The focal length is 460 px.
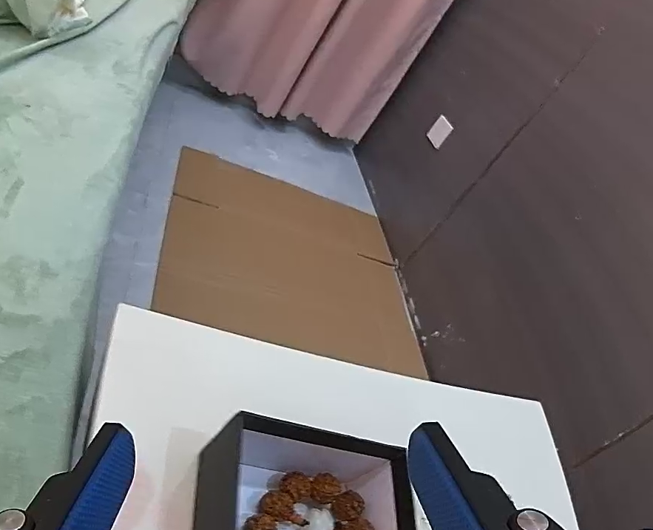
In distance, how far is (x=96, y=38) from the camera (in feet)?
1.748

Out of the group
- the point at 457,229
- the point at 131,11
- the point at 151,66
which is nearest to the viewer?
the point at 151,66

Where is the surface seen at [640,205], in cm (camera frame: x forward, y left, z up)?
(71.9, -60.7, 12.7)

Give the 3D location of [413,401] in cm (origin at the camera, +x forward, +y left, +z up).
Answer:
(35.7, -7.3, -11.0)

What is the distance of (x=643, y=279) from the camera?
684 mm

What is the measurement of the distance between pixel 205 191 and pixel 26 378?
99.9 cm

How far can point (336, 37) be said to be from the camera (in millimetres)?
1382

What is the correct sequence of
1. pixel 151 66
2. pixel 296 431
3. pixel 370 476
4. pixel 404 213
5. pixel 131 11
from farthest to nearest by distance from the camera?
1. pixel 404 213
2. pixel 131 11
3. pixel 151 66
4. pixel 370 476
5. pixel 296 431

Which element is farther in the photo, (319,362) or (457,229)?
(457,229)

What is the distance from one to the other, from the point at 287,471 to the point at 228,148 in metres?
1.257

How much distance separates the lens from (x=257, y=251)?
109.7 centimetres

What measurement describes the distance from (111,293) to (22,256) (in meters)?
0.576

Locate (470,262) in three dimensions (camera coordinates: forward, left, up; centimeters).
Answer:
(109.9, -36.0, 1.0)

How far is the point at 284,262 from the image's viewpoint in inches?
44.09

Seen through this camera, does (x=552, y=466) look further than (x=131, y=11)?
No

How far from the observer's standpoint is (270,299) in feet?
3.294

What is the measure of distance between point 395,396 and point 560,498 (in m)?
0.223

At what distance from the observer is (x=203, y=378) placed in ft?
0.881

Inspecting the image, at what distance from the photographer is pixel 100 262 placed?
1.003ft

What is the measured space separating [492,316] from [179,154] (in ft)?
3.030

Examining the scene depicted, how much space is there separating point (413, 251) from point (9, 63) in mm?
1125

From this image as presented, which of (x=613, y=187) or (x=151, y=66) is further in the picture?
(x=613, y=187)

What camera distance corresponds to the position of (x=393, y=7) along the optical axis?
134.5 centimetres
